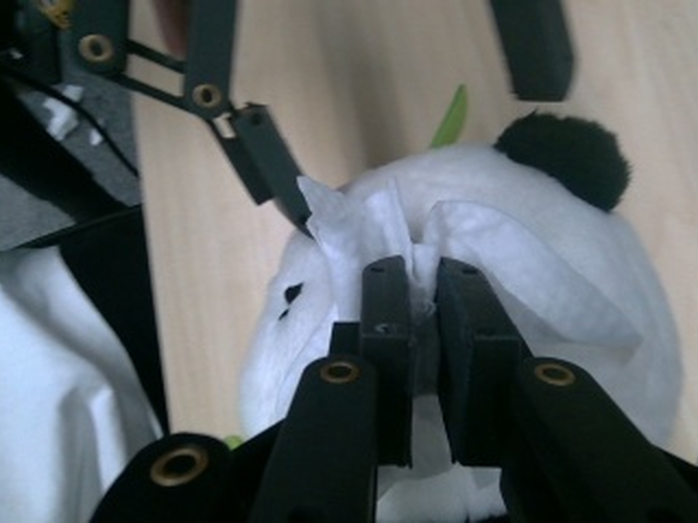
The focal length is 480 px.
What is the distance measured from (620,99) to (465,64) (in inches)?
3.01

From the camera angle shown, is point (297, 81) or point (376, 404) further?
point (297, 81)

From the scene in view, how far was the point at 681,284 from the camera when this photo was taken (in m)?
0.20

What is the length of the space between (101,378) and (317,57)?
8.89 inches

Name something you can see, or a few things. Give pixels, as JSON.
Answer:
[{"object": "white wipe", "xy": [531, 271]}]

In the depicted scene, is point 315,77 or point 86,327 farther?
point 86,327

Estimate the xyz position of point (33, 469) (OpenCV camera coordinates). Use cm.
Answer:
(-17.3, 11.4, 26.6)

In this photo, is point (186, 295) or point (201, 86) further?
point (186, 295)

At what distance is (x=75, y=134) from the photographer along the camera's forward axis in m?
1.04

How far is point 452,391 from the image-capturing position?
8.0cm

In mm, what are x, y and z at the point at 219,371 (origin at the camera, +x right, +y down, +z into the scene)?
(-62, 53, 229)

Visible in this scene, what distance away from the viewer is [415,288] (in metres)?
0.10

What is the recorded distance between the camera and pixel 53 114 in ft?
3.40

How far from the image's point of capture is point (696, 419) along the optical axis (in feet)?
0.62

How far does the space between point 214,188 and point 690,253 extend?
0.747ft

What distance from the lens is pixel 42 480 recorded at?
265 mm

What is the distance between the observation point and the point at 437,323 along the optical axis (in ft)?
0.31

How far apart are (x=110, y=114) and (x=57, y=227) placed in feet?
0.89
